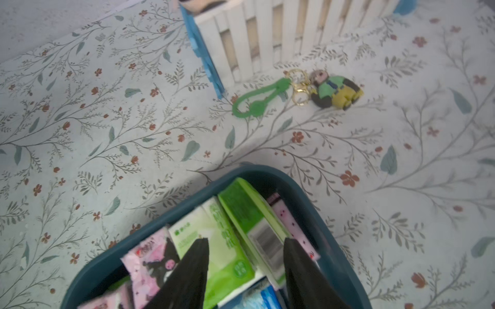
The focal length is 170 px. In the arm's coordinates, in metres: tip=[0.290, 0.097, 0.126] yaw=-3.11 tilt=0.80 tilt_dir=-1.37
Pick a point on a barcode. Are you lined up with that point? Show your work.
Barcode: pixel (269, 242)
Spot straight below the gripper: (254, 240)
Offset right in the picture ≈ 0.011 m
Offset up in the picture ≈ 0.000 m
Picture right, in the arm's axes = (cos(yaw), sin(yaw)) = (cos(-3.11), sin(-3.11)) = (-1.000, -0.032)
Picture up, in the arm's axes = (-sin(yaw), cos(yaw)) = (0.032, -1.000)
Move = offset right * picture right + offset up * picture up = 0.011 * (-1.000, -0.032) + 0.000 * (0.032, -1.000) = (-0.011, 0.000) m
New position = tip + move = (0.290, 0.097) + (-0.011, 0.000) = (0.279, 0.097) m
Distance to move = sqrt((-0.011)^2 + 0.000^2) = 0.011 m
Lined up (within 0.02 m)? 0.011 < 0.02, so yes
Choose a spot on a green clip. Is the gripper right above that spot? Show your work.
Green clip: pixel (257, 103)
Spot straight below the gripper: (254, 240)
Offset right in the picture ≈ -0.004 m
Offset up in the picture ≈ 0.158 m
Picture right, in the arm's axes = (cos(yaw), sin(yaw)) = (cos(-3.11), sin(-3.11)) = (-1.000, -0.032)
Picture up, in the arm's axes = (-sin(yaw), cos(yaw)) = (0.032, -1.000)
Move = offset right * picture right + offset up * picture up = -0.004 * (-1.000, -0.032) + 0.158 * (0.032, -1.000) = (0.009, -0.158) m
New position = tip + move = (0.290, 0.097) + (0.009, -0.158) = (0.299, -0.061) m
Distance to move = sqrt(0.009^2 + (-0.158)^2) = 0.158 m
Lined up (within 0.02 m)? 0.158 >= 0.02, so no
